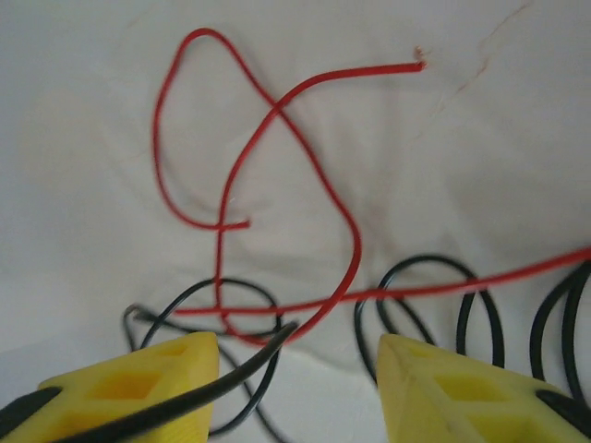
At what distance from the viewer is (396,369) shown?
0.080m

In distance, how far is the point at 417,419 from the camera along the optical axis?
0.222ft

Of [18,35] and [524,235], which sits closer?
[524,235]

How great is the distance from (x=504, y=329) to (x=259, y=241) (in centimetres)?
10.5

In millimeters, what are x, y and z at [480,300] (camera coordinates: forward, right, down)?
(131, 68, 29)

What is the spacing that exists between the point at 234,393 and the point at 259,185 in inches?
4.17

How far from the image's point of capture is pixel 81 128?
0.225 m

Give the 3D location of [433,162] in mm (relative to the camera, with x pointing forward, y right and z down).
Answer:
(135, 52, -22)

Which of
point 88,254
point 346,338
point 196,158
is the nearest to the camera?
point 346,338

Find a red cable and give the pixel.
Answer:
(277, 120)

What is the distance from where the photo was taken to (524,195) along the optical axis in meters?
0.123

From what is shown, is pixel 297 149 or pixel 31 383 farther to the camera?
pixel 31 383

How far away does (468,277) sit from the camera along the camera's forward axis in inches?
5.18

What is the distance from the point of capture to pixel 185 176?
190 millimetres

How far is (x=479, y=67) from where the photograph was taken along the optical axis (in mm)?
127

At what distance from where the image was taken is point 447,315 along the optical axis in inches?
5.35

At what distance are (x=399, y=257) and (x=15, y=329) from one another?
29.5 cm
